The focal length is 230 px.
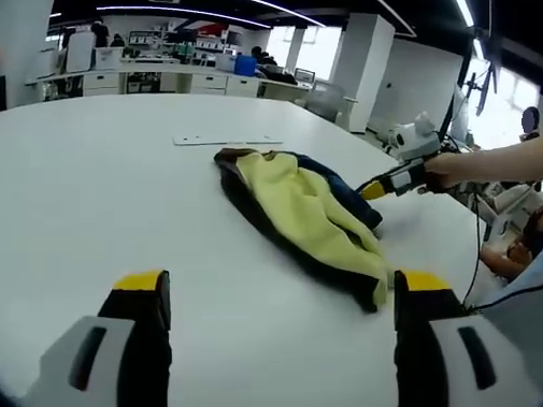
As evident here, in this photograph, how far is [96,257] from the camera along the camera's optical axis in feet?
0.637

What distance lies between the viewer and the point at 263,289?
9.04 inches

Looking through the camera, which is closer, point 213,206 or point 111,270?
point 111,270

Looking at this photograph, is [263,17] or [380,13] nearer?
[380,13]

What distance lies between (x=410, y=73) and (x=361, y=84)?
1.366 metres

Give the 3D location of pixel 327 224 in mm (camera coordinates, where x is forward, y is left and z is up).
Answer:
(269, -67, -27)

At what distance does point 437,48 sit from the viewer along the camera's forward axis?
291.0 centimetres

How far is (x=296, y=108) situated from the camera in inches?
42.89

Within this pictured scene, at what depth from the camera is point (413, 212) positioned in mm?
440

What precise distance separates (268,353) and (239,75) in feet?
8.352

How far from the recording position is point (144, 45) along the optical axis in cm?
444.5

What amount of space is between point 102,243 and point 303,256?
0.251 m

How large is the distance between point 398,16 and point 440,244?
4.556 metres

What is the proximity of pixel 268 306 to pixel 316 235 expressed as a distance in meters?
0.101

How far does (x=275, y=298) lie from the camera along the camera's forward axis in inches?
8.78

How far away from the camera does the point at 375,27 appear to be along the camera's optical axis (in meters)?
2.926

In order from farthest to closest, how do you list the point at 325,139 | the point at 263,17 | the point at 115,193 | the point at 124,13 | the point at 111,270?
the point at 263,17 → the point at 124,13 → the point at 325,139 → the point at 115,193 → the point at 111,270

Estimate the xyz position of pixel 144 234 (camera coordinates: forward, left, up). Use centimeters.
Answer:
(24.6, 15.5, -4.2)

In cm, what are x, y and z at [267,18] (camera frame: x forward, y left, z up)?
(520.0, 18.9, 556.2)

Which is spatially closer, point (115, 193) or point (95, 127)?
point (115, 193)

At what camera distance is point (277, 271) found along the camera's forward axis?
0.253 metres

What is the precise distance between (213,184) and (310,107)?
8.978 ft

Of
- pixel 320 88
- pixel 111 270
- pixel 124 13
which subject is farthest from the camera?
pixel 124 13
